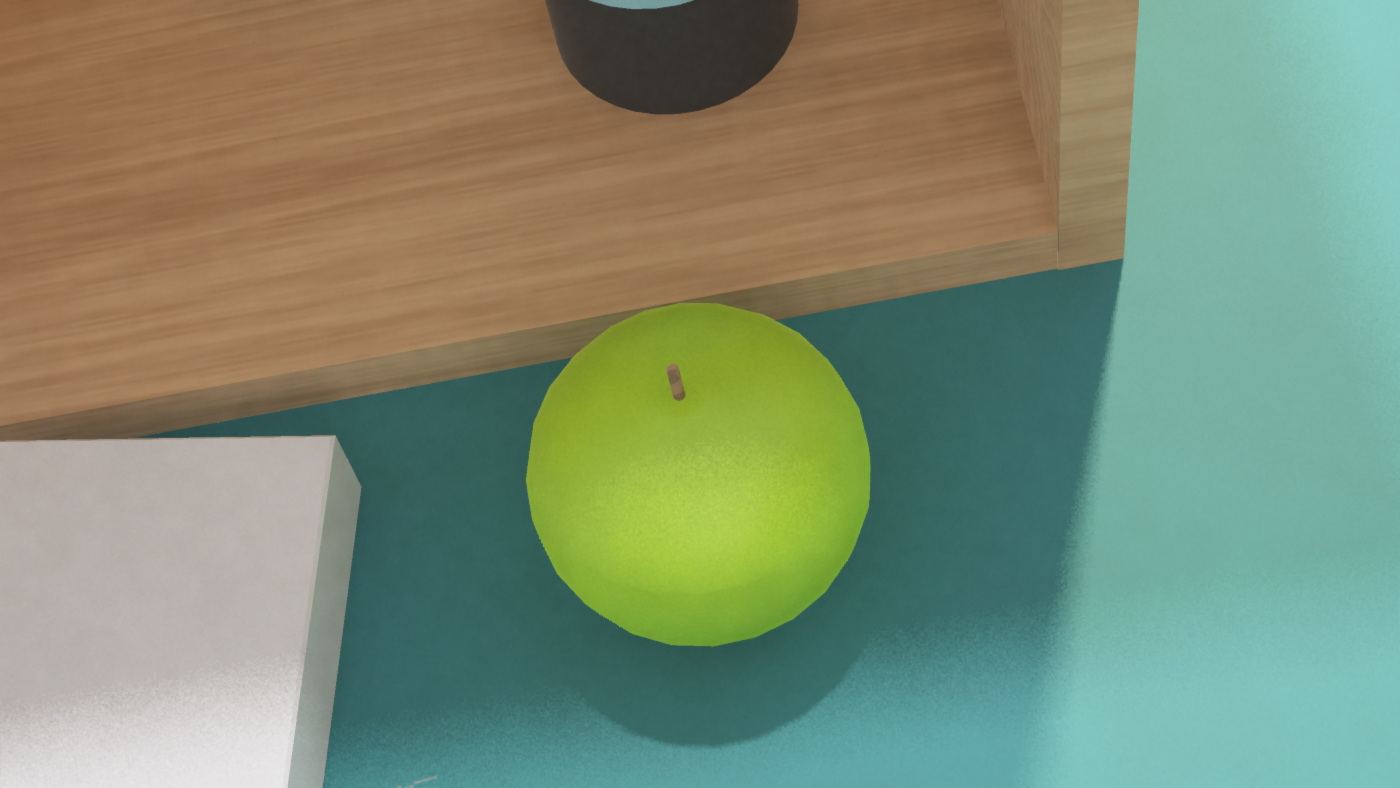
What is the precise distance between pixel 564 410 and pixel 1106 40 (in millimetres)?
133

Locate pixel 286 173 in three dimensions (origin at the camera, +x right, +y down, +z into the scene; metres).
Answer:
(-0.099, -0.053, 0.588)

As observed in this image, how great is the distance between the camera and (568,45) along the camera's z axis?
580 millimetres

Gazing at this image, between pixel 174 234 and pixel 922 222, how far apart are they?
0.582 ft

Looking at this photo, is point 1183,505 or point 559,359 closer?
point 1183,505

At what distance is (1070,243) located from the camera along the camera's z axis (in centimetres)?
55.9

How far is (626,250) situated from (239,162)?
3.95 inches

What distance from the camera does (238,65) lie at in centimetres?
60.7

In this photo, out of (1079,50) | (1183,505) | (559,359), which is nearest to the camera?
(1079,50)

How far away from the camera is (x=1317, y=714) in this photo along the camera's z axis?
19.96 inches

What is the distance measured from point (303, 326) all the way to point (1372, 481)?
242 mm

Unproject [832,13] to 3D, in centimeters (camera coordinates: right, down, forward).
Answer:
(3.2, -9.2, 59.3)

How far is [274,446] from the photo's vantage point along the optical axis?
538 mm

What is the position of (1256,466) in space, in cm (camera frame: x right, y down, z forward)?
(12.2, 1.6, 53.7)

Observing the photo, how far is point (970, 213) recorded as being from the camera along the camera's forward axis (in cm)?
56.0

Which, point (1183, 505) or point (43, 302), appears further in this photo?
point (43, 302)

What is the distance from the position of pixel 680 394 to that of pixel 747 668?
75 millimetres

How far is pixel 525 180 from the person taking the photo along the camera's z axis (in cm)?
57.9

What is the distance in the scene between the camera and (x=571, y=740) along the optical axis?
0.52m

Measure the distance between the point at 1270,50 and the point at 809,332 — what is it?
0.439 feet

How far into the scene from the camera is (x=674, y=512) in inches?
18.89

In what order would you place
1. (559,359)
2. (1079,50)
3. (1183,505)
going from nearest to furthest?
(1079,50) → (1183,505) → (559,359)
